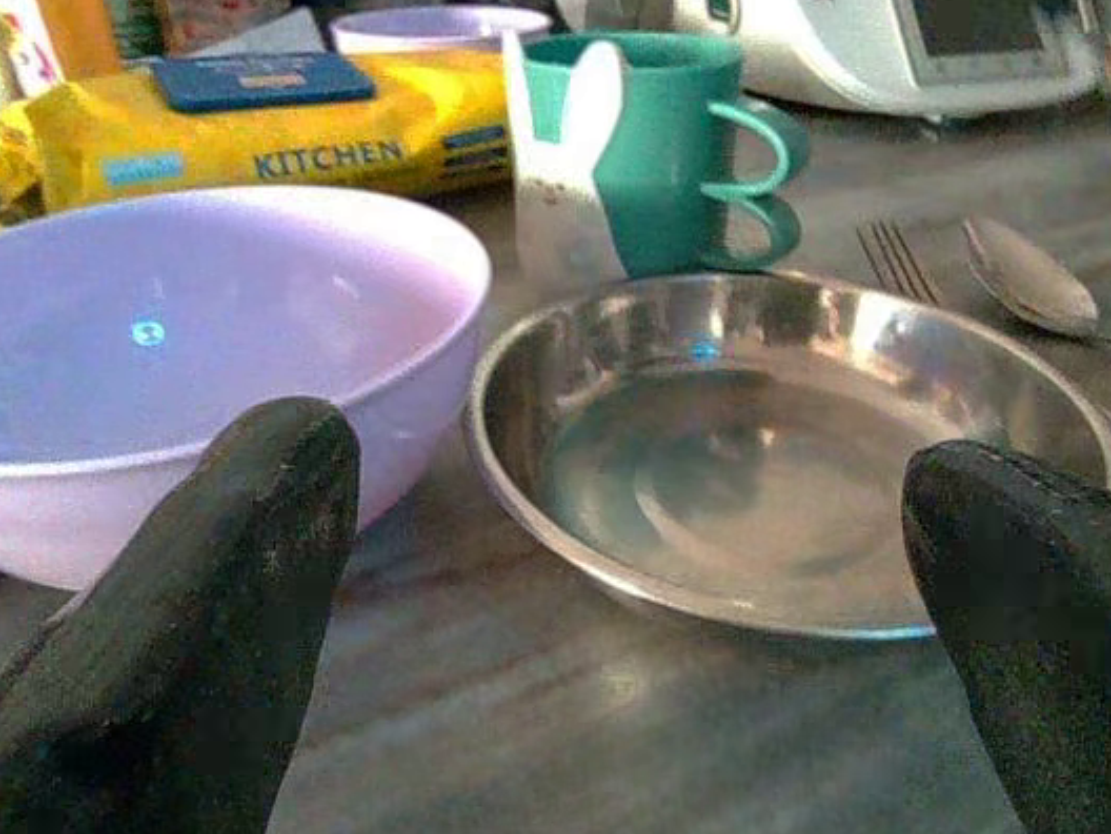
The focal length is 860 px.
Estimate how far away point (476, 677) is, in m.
0.174
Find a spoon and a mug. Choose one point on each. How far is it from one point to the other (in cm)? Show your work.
Spoon: at (1032, 283), depth ≈ 31.5 cm
Mug: at (623, 118), depth ≈ 26.0 cm
Gap across the image ≈ 15.9 cm
Depth gap = 31.5 - 26.0 = 5.5 cm
Straight-line distance = √(gap across the image² + depth gap²) = √(15.9² + 5.5²) = 16.8 cm
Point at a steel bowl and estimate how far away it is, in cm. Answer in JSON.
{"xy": [703, 437], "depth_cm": 23.6}
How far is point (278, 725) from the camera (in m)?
0.079
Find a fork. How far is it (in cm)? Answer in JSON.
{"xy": [886, 247], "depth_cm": 37.3}
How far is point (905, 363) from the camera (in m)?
0.251
